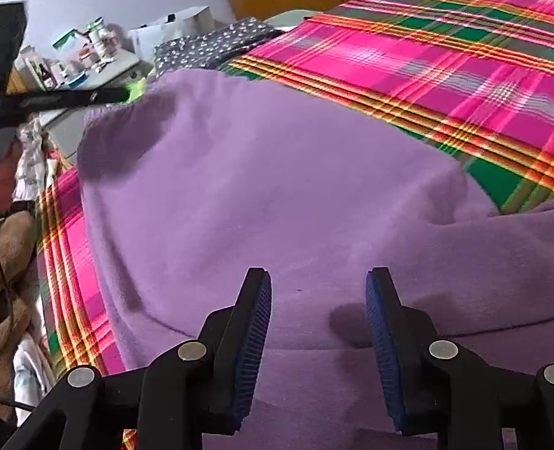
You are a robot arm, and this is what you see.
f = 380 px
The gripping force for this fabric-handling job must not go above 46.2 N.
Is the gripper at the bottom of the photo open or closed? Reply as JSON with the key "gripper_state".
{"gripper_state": "open"}

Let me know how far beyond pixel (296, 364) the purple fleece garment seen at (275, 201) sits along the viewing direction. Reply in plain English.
7.6 centimeters more distance.

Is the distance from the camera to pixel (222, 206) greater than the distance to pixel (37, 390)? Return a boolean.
False

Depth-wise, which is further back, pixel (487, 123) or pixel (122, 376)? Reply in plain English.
Looks like pixel (487, 123).

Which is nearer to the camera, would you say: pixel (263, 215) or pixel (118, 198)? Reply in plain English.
Pixel (263, 215), I think.

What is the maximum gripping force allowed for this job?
The maximum gripping force allowed is 46.2 N.

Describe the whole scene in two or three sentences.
A large piece of soft purple fabric lies spread over a surface covered in a bright pink, green and yellow plaid cloth. Black gripper fingers reach in from the bottom edge, and part of another dark device shows at the upper left. Behind the surface are a dark patterned cloth and a cluttered stand holding small items.

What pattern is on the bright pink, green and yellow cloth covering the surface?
Plaid (tartan)

